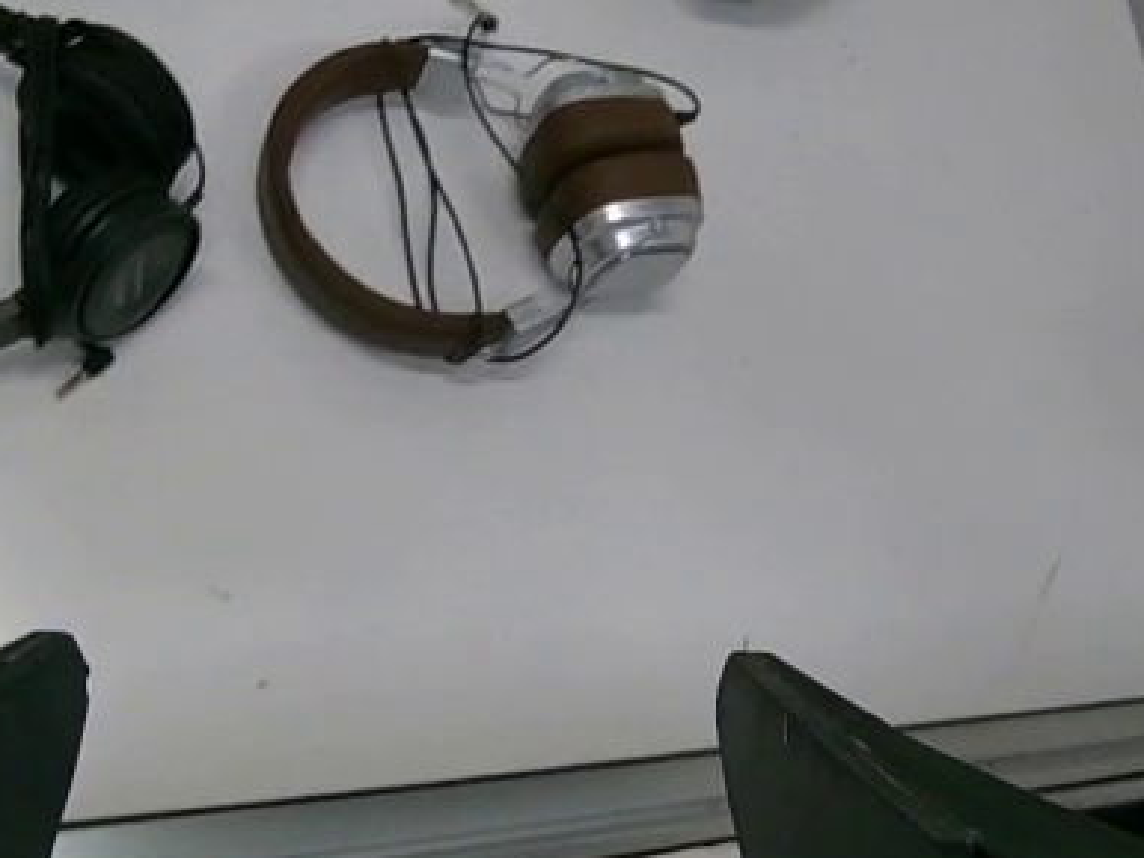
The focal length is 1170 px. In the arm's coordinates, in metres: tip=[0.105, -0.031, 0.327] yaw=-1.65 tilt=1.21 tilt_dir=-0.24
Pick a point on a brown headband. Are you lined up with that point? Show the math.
Brown headband: at (372, 69)
Where the gripper would land if lowered vertically: (82, 801)
Offset right in the picture ≈ 0.093 m
Offset up in the picture ≈ 0.330 m
Picture right, in the arm's axes = (cos(yaw), sin(yaw)) = (cos(-1.65), sin(-1.65)) = (-0.079, -0.997)
Picture up, in the arm's axes = (-sin(yaw), cos(yaw)) = (0.997, -0.079)
Move = offset right · picture right + offset up · picture up = 0.093 · (-0.079, -0.997) + 0.330 · (0.997, -0.079) = (0.322, -0.119) m
New position = tip + move = (0.105, -0.031) + (0.322, -0.119) = (0.427, -0.150) m
Length of the move = √(0.322² + (-0.119)²) = 0.343 m
Lined up (within 0.02 m)? 0.343 ≥ 0.02, so no
